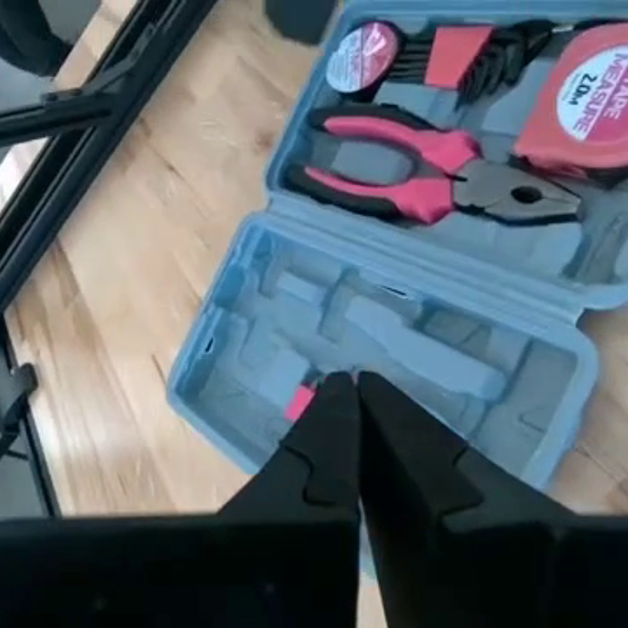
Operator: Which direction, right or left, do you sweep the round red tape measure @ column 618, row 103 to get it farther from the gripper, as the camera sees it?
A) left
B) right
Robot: B) right
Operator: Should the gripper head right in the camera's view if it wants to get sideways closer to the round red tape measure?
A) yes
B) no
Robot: A) yes
